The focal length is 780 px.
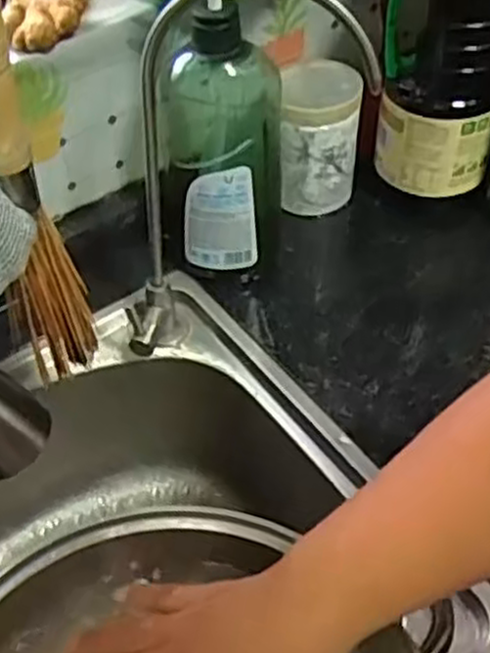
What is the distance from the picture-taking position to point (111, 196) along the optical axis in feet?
2.356

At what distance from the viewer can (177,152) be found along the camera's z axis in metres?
0.676

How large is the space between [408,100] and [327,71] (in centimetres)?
8.1

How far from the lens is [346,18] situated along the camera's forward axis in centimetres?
46.8

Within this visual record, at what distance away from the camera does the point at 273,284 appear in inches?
27.91

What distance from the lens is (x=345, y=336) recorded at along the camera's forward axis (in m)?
0.668

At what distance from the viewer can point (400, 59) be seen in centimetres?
69.4

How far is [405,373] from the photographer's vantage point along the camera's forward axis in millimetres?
638

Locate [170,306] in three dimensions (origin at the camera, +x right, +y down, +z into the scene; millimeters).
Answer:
(-64, -17, 661)

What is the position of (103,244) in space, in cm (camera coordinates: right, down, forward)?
(-13.1, -7.6, 71.1)

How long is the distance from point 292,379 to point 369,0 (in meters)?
0.392

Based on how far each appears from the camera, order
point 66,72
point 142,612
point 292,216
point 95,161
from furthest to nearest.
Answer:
point 292,216 → point 95,161 → point 66,72 → point 142,612

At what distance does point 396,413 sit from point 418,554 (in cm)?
26.3

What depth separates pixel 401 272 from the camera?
2.353 feet

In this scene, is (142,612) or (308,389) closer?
(142,612)

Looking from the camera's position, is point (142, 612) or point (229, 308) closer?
point (142, 612)

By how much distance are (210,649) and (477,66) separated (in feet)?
1.601

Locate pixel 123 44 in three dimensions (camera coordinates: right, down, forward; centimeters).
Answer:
(-9.8, -22.8, 62.0)

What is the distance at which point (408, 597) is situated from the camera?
367mm

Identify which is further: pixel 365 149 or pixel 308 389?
pixel 365 149

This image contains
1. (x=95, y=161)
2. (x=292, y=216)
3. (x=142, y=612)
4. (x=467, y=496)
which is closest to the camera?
(x=467, y=496)

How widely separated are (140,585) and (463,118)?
1.517ft

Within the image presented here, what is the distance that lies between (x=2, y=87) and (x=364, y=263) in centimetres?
42.7
